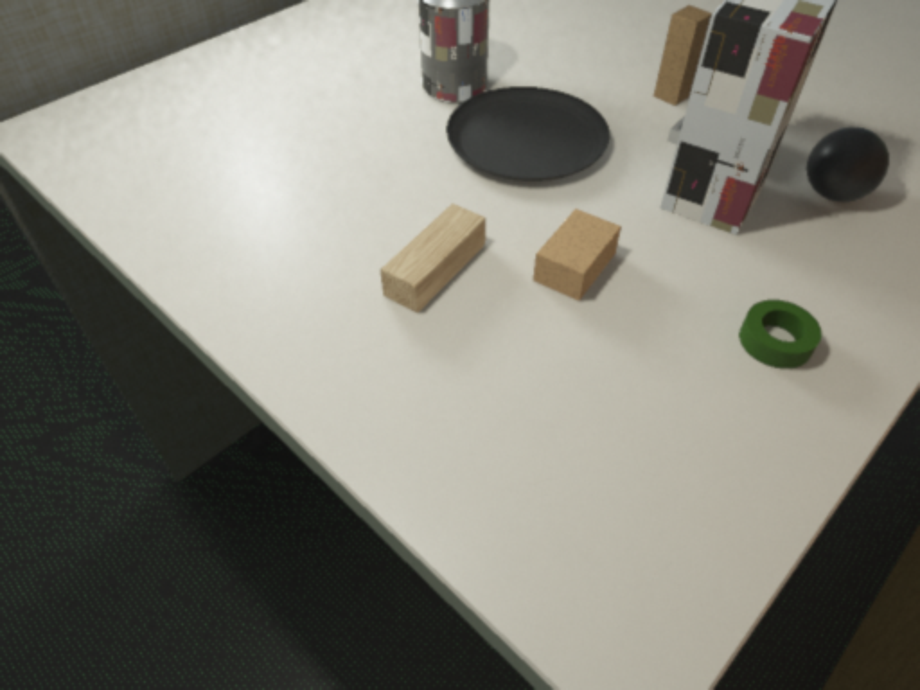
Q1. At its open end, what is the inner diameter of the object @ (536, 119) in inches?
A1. About 6 inches.

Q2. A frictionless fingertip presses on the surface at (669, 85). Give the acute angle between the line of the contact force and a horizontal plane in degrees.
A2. About 1°.

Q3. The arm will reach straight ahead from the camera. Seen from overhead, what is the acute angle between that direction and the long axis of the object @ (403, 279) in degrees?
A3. About 34°.

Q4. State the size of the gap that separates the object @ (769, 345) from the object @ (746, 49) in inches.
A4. About 4 inches.

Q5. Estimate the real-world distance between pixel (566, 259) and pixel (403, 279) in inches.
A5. About 5 inches.

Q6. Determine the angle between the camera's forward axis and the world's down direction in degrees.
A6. About 41°.

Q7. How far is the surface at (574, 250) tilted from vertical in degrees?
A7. About 90°.

